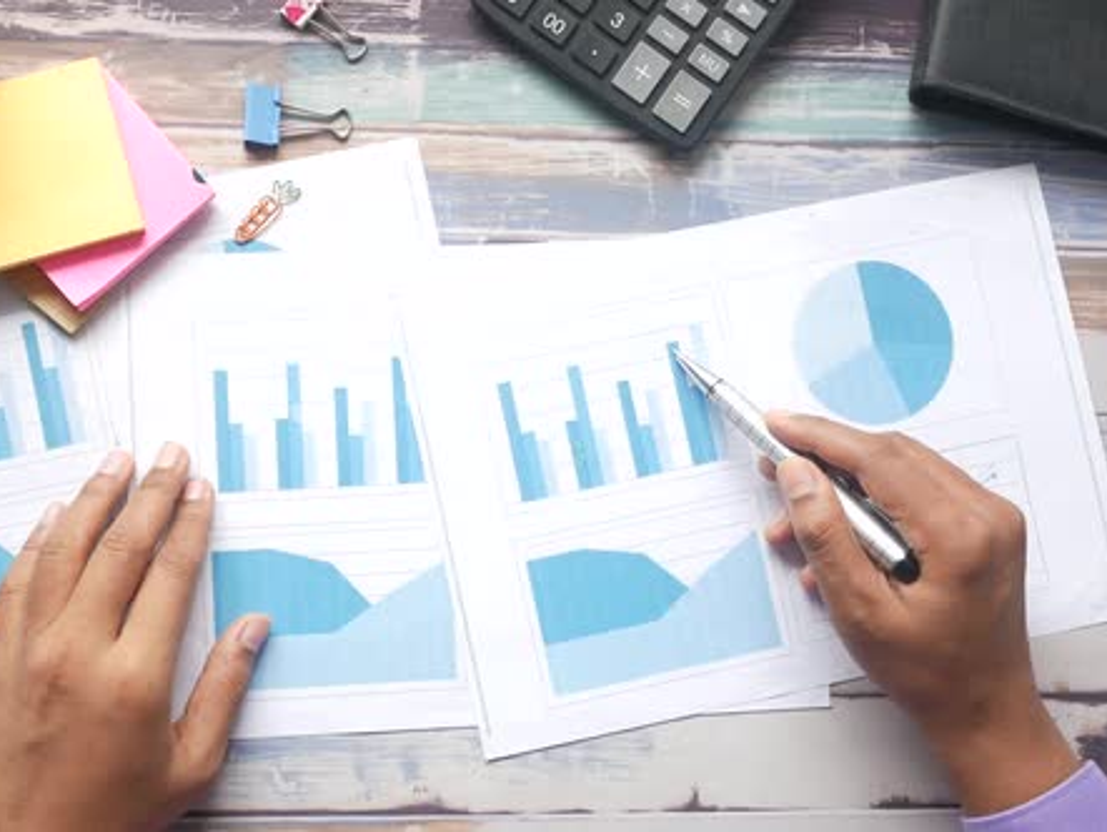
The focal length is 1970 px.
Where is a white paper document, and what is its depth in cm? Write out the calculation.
Position in the image: (687, 499)
Endpoints: (452, 540), (1073, 324)
Size in the image = sqrt((1073 - 452)^2 + (540 - 324)^2) = 657 px
Physical size ≈ 29.0 cm
Depth = focal length * physical size / size in the image = 1970 * 29.0 / 657 = 87.0 cm
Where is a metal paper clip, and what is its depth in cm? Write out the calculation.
Position in the image: (271, 119)
Endpoints: (246, 114), (351, 129)
Size in the image = sqrt((351 - 246)^2 + (129 - 114)^2) = 106 px
Physical size ≈ 4.7 cm
Depth = focal length * physical size / size in the image = 1970 * 4.7 / 106 = 87.3 cm
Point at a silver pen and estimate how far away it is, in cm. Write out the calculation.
Position in the image: (842, 482)
Endpoints: (677, 352), (920, 572)
Size in the image = sqrt((920 - 677)^2 + (572 - 352)^2) = 328 px
Physical size ≈ 13.7 cm
Depth = focal length * physical size / size in the image = 1970 * 13.7 / 328 = 82.3 cm
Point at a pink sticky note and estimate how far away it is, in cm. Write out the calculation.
Position in the image: (154, 196)
Endpoints: (83, 309), (166, 136)
Size in the image = sqrt((166 - 83)^2 + (309 - 136)^2) = 192 px
Physical size ≈ 8.4 cm
Depth = focal length * physical size / size in the image = 1970 * 8.4 / 192 = 86.2 cm
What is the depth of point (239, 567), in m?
0.861
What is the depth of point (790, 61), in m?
0.890
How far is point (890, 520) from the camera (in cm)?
82.8
